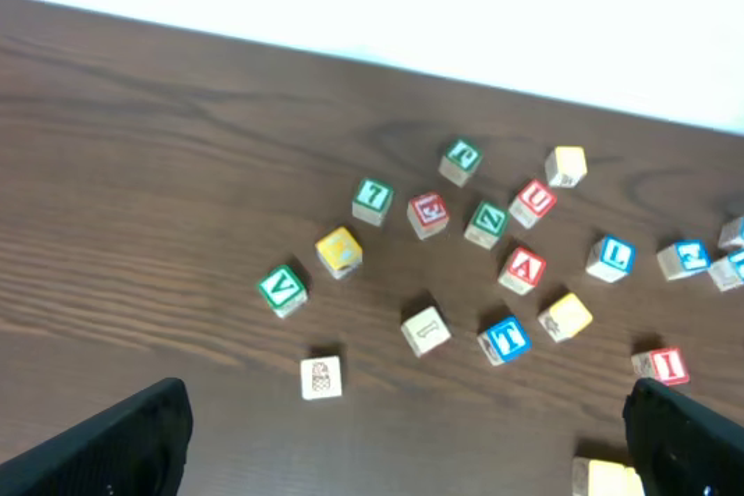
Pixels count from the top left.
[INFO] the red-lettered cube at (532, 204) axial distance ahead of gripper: 34 cm
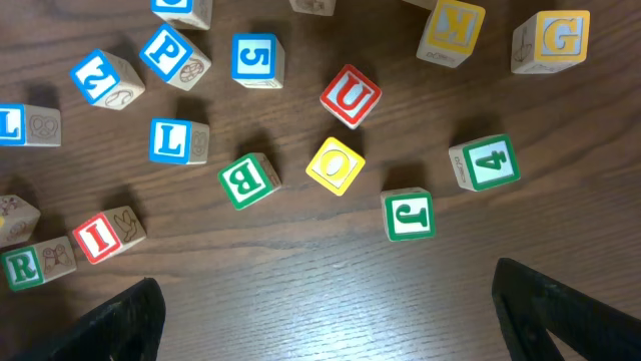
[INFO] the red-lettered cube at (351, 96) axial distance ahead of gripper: 14 cm
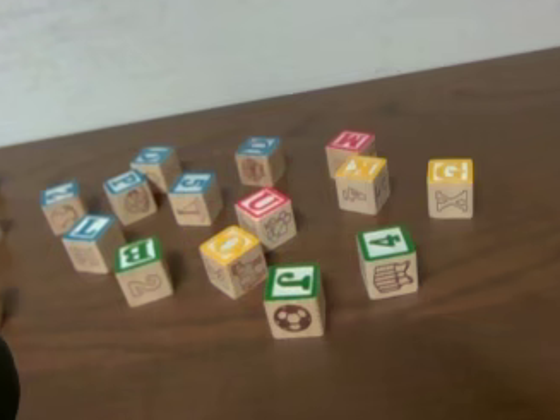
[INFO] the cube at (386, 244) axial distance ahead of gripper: 21 cm
